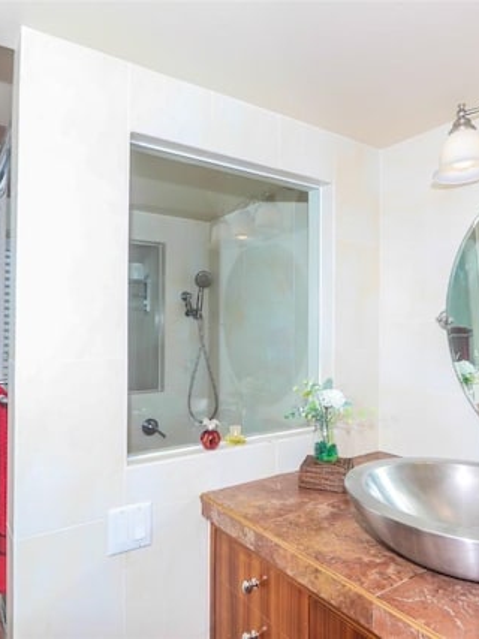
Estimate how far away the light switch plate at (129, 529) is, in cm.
116.4
